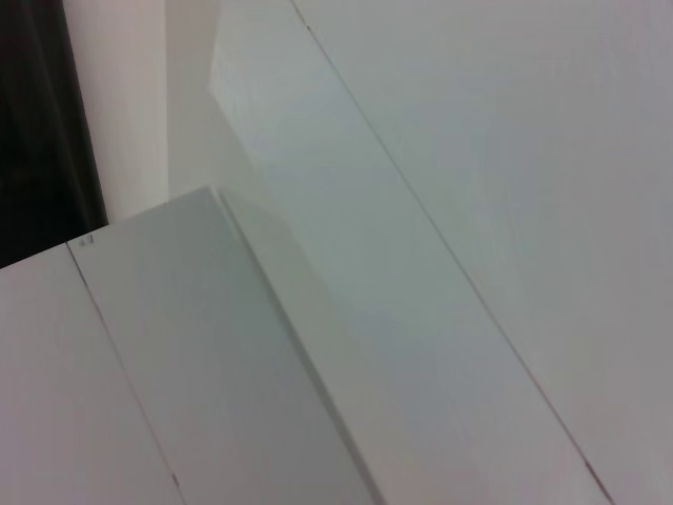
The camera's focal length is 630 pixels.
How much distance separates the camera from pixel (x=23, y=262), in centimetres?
approximately 148.2 cm
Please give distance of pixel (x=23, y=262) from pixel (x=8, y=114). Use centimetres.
approximately 253.9 cm
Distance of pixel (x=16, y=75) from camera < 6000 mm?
yep
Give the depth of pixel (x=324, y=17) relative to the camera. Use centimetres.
approximately 73.3 cm
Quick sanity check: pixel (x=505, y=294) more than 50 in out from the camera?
nope
